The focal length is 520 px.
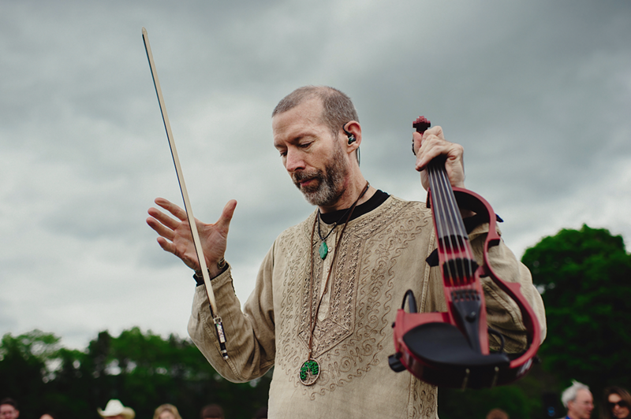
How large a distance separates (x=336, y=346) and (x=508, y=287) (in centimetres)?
106

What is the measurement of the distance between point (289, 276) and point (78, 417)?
3073 centimetres

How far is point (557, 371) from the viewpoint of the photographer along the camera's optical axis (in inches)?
914

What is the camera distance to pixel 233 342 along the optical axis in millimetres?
2738

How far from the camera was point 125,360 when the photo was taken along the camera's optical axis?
1791 inches

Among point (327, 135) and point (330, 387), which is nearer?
point (330, 387)

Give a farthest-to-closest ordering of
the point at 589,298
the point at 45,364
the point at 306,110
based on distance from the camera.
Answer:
the point at 45,364 > the point at 589,298 > the point at 306,110

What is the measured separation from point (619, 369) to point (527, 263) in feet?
22.3

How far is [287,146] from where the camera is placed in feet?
8.81

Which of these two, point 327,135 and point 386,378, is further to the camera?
point 327,135

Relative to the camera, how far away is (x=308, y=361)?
2.41 metres

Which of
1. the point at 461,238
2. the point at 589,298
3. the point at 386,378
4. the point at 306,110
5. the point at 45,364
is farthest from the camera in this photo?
the point at 45,364

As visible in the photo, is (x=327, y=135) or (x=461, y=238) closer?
(x=461, y=238)

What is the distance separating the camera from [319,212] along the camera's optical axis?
119 inches

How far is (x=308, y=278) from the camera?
2.77 metres

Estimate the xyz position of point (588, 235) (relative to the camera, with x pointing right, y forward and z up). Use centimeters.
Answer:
(1441, 2723, -136)

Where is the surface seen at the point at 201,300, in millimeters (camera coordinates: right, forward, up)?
(-598, 2701, -478)

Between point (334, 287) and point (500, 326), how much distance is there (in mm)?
895

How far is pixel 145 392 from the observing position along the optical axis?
39.7m

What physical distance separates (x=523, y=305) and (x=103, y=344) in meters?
48.7

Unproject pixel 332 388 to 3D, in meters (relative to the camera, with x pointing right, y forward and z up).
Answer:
(0.08, 2.28, -0.79)

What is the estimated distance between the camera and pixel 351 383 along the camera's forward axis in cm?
228

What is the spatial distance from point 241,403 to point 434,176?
128 ft
